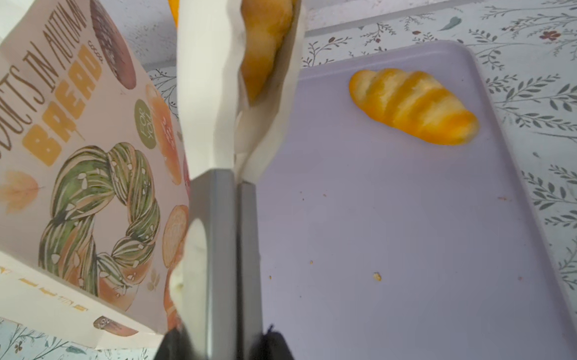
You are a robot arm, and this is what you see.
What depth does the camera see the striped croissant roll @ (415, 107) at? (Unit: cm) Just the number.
35
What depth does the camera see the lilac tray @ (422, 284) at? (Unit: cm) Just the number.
30
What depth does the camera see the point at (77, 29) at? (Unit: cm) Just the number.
19
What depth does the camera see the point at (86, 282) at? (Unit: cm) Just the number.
19
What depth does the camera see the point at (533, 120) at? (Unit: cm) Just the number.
35
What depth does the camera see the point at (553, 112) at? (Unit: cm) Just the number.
35
